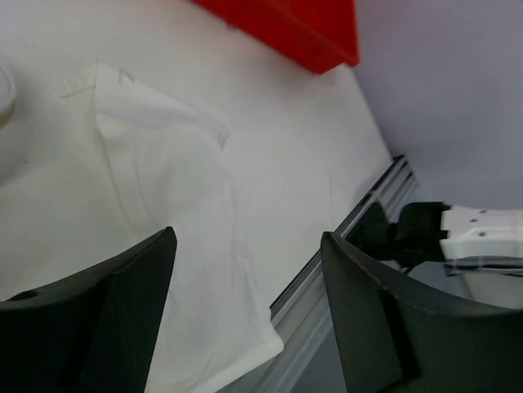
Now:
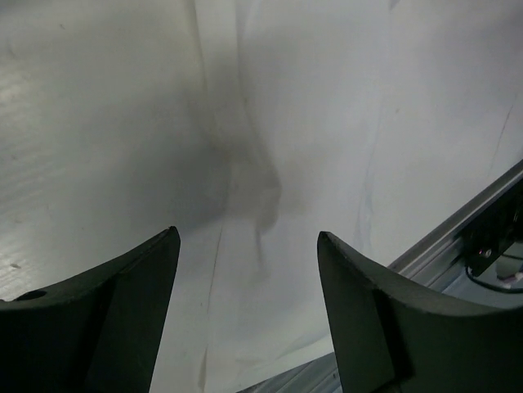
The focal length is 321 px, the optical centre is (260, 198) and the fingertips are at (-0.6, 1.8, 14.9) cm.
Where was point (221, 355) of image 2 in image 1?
[160, 383]
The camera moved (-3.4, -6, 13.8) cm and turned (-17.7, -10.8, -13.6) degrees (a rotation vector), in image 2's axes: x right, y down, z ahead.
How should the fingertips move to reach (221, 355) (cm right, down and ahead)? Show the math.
Same point in image 1: (160, 383)
Lens distortion: small
Corrected for the turn = (160, 383) rotated by (17.7, 10.8, 13.6) degrees = (206, 246)
Shift in y = 246 - 355 = -109 px
Pixels from centre = 246 - 198 = 48 px
Depth = (focal length * move down - pixels from centre * move ahead) / shift = (321 * (-6) - 48 * 13.8) / (-109) = (-1926 - 662.4) / (-109) = -2588.4 / (-109) = 23.7 cm
Right of the camera = (x - centre x) * depth / focal length = (221 - 260) * 23.7 / 321 = -2.9 cm
Down from the camera = (y - centre y) * depth / focal length = (355 - 198) * 23.7 / 321 = 11.6 cm
From the fingertips = (right, down, depth) - fingertips = (-2.9, 11.6, 23.7) - (-0.6, 1.8, 14.9) = (-2.3, 9.8, 8.8) cm
Would the fingertips close on that exact spot? no
